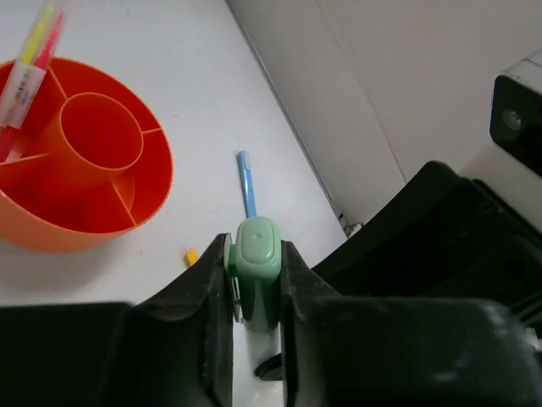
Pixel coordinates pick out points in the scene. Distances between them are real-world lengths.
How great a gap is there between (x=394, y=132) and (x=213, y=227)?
46.2 cm

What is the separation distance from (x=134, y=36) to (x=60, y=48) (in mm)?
115

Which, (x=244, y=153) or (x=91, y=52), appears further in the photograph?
(x=244, y=153)

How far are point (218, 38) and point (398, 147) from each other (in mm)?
428

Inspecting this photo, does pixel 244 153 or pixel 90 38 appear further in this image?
pixel 244 153

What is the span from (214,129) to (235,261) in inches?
17.42

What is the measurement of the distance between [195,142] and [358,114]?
0.402 m

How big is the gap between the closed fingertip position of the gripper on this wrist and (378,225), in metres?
0.059

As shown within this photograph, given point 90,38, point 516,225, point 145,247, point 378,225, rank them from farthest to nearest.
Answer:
point 90,38 → point 145,247 → point 378,225 → point 516,225

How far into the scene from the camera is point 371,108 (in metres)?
0.708

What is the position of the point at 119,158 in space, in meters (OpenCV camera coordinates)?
(-0.127, -0.042, 0.273)

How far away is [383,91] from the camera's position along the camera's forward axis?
68.4cm

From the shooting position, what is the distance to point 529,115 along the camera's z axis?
0.126 meters

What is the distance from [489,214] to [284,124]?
585 millimetres

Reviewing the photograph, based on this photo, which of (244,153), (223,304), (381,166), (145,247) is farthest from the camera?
(381,166)

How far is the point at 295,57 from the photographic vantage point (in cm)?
73.1

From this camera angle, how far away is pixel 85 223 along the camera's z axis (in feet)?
0.993

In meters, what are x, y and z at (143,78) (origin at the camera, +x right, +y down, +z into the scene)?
(-0.174, -0.173, 0.440)

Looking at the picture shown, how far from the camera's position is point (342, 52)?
687 millimetres

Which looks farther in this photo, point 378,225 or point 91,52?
point 91,52

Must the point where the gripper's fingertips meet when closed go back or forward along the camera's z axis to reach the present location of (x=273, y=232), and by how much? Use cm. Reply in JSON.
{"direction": "back", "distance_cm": 3.3}

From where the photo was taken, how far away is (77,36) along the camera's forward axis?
15.10 inches

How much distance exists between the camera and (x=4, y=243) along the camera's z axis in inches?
10.83

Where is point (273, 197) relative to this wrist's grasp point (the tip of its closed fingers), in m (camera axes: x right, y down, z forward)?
(0.005, -0.036, 0.436)

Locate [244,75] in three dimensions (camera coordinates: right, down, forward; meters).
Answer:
(-0.056, -0.255, 0.633)

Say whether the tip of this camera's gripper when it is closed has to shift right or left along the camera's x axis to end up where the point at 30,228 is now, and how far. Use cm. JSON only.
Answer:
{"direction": "left", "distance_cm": 16.4}

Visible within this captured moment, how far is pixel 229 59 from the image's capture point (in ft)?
2.003
